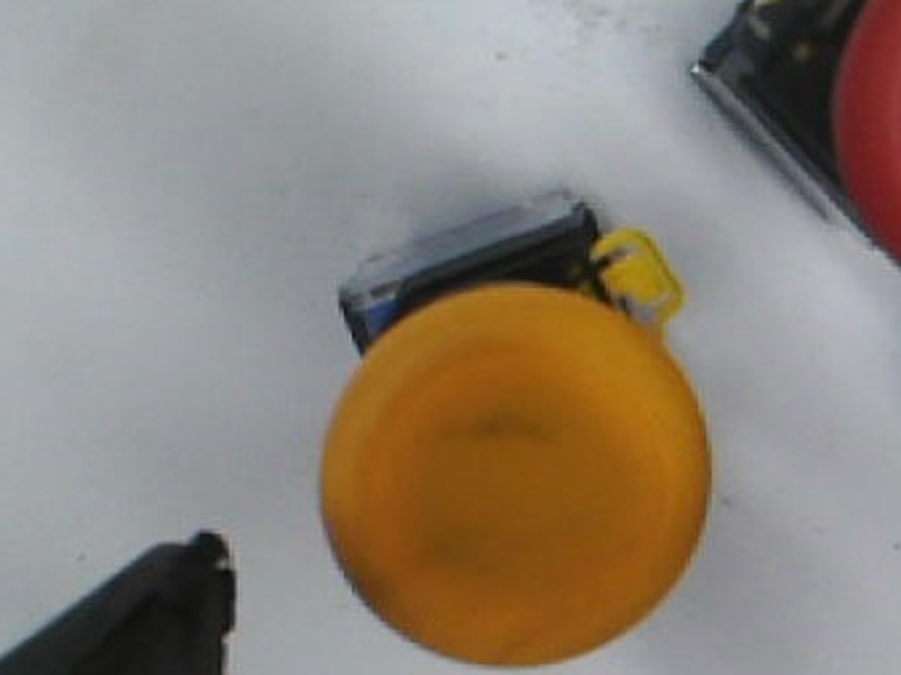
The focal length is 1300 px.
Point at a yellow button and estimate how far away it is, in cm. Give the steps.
Position in the image: (518, 476)
Edges: (321, 476), (710, 476)
Size in pixels = 710 - 321 = 389 px
Physical size ~ 3.8 cm
Distance from the camera = focal length * physical size / size in pixels = 1300 * 3.8 / 389 = 12.7 cm
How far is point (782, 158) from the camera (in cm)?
18.2
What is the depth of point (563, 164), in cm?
19.4
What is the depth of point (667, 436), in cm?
12.6
